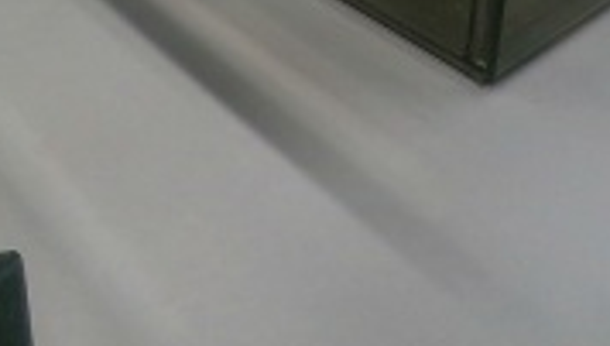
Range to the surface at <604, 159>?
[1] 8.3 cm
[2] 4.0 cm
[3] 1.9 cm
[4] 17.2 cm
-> [4] 17.2 cm
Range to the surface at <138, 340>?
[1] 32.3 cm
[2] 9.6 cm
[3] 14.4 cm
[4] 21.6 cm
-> [3] 14.4 cm
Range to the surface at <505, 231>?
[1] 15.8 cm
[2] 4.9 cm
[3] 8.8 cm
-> [1] 15.8 cm
